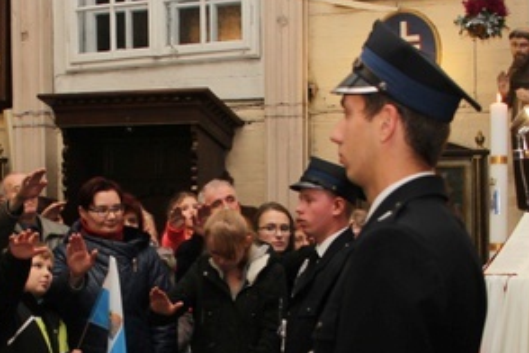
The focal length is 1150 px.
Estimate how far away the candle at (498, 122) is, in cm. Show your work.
Opposite edges: (497, 94), (497, 158)
True size ≈ 34.5 cm
Size in the image = 158 - 94 = 64 px
Distance from the camera = focal length · true size / size in the image = 1150 · 34.5 / 64 = 619.9 cm
